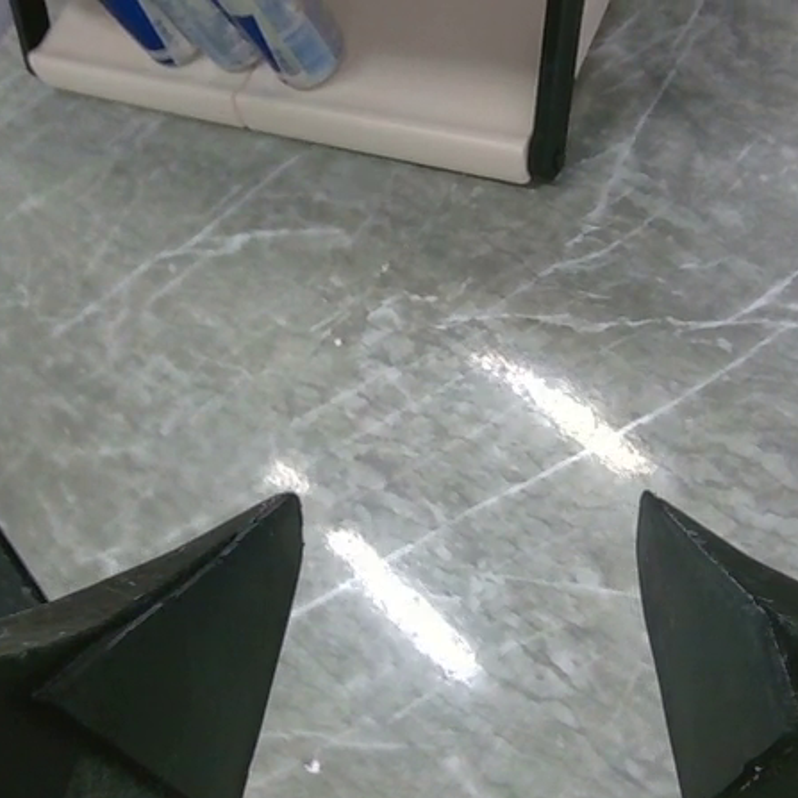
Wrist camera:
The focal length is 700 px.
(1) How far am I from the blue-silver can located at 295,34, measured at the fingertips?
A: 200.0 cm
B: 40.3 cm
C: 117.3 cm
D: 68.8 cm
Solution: B
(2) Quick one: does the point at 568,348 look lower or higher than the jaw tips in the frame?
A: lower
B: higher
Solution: B
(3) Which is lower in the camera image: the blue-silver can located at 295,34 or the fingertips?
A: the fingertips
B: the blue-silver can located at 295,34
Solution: A
